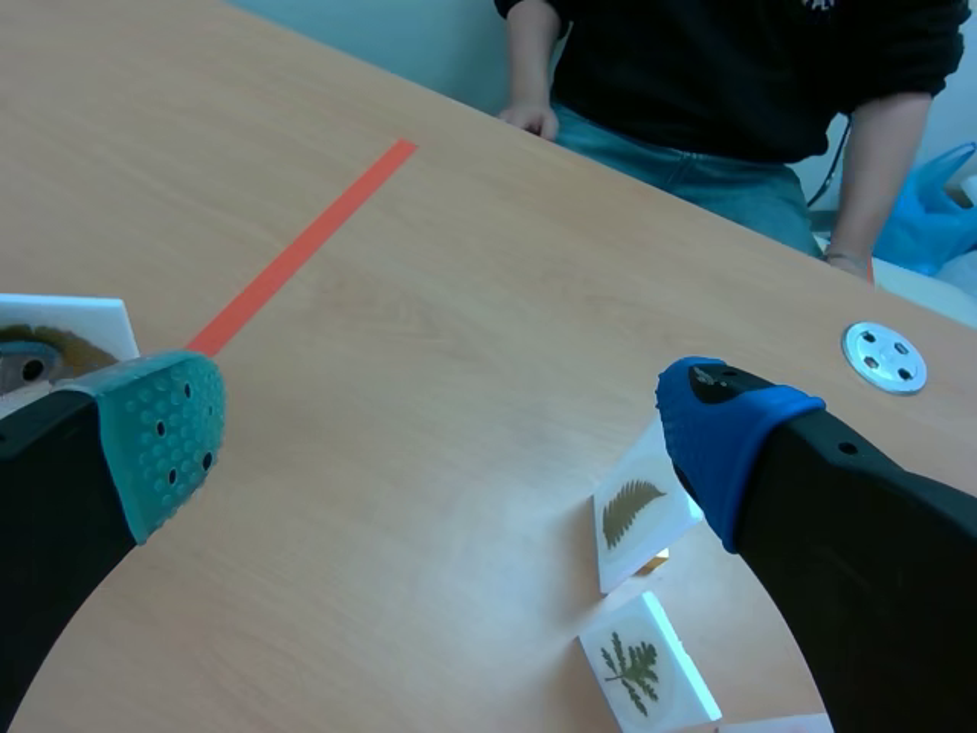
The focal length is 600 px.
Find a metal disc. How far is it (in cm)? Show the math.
Position in the image: (877, 350)
Opposite edges: (848, 330), (922, 386)
Apparent span = √((922 - 848)² + (386 - 330)²) = 93 px
True span ≈ 7.6 cm
Depth = focal length × true span / apparent span = 600 × 7.6 / 93 = 49.0 cm
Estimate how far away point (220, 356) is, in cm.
39.4
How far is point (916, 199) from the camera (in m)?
1.587
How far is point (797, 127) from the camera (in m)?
0.814
